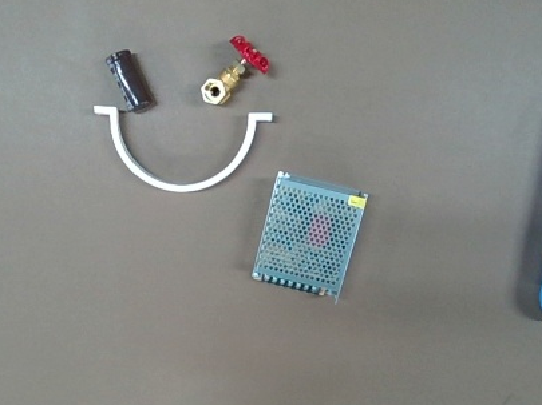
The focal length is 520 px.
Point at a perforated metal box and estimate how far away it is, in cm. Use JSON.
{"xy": [312, 223], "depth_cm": 57.9}
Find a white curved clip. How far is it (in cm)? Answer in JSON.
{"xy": [258, 116], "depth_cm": 57.2}
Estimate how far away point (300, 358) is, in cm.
64.6
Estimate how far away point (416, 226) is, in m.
0.608
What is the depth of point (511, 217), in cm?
60.1
